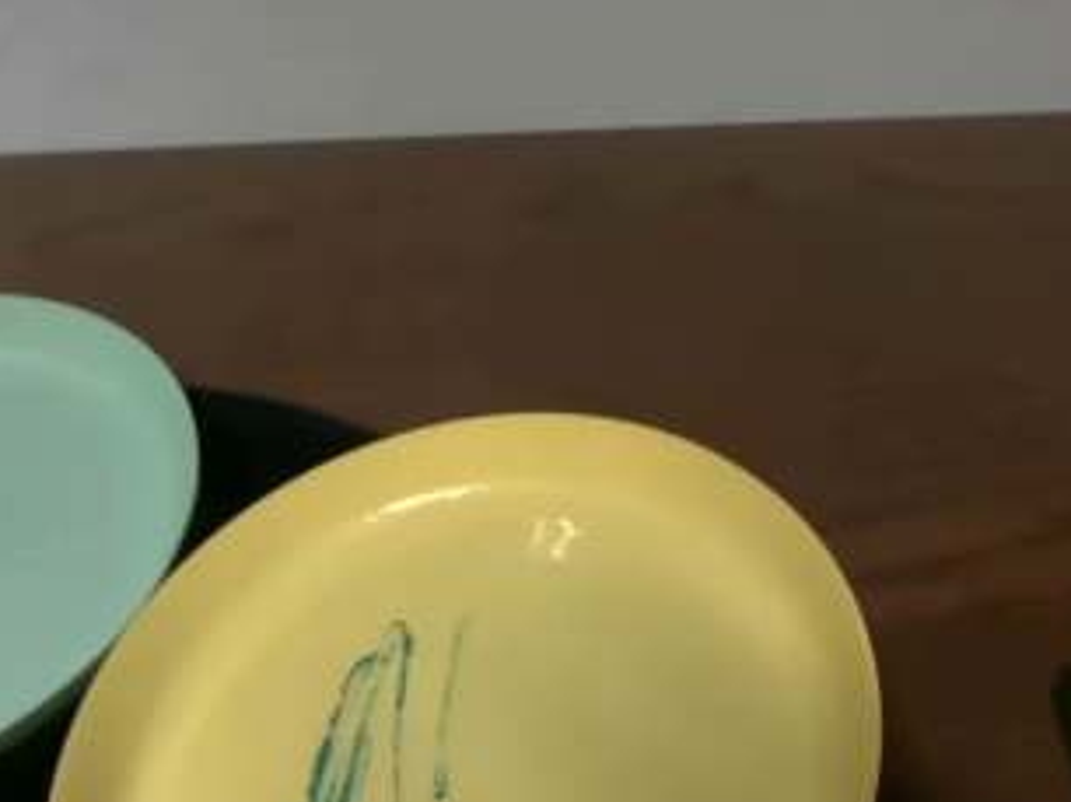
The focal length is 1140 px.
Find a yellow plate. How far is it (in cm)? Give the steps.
Pixel: (477, 712)
Edges: (99, 679), (873, 679)
Size in the image = 873 − 99 = 774 px
Actual size ≈ 17.6 cm
Depth = focal length × actual size ÷ size in the image = 1140 × 17.6 ÷ 774 = 25.9 cm
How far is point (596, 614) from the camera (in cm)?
27.5
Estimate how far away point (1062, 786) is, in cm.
26.2
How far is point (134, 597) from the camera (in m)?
0.294
